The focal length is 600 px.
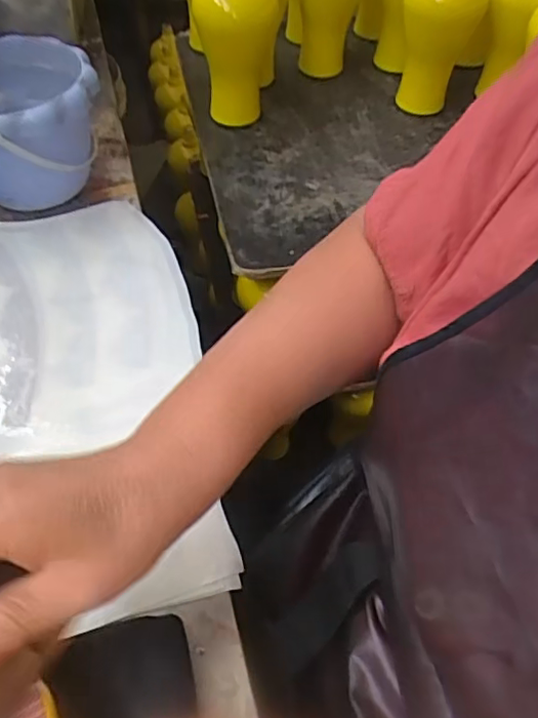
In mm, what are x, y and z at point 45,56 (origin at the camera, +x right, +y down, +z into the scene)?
(-218, -294, 589)

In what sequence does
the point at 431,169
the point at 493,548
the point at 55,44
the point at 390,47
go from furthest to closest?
the point at 390,47 > the point at 55,44 > the point at 431,169 > the point at 493,548

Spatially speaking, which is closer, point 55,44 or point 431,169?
point 431,169

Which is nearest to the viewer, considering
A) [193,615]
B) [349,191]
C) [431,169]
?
[431,169]

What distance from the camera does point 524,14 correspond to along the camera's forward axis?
30.77 inches

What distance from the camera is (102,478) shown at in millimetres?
251

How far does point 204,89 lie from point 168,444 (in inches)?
29.63

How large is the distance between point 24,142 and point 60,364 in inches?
7.82

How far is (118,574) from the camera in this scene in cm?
24.5

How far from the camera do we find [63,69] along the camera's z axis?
1.918 feet

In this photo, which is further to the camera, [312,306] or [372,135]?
[372,135]

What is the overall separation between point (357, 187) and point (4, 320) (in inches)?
17.64

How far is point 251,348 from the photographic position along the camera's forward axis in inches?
12.89

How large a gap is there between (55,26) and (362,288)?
1.992ft

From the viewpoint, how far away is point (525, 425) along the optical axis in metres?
0.214

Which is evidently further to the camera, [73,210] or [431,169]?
[73,210]

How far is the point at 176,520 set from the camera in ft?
0.868

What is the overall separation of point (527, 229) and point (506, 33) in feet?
2.380

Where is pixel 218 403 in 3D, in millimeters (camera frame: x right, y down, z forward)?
(-25, 22, 295)

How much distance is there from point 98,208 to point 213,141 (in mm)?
265

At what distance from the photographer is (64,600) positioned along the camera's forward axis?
240 millimetres

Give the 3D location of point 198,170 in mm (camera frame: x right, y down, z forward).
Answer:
(-140, -369, 1190)

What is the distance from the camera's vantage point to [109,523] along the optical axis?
244mm
